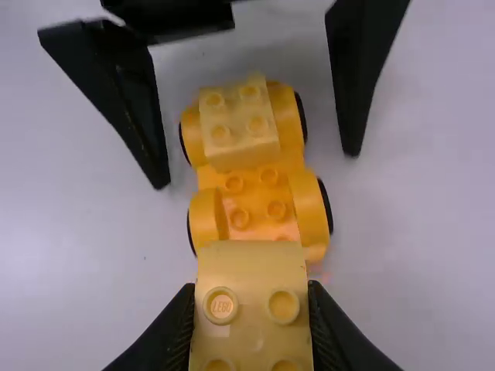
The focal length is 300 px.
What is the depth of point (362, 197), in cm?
14.9
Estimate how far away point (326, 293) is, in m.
0.082
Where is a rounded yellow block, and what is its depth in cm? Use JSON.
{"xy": [209, 224], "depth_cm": 12.3}
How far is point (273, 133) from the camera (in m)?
0.126
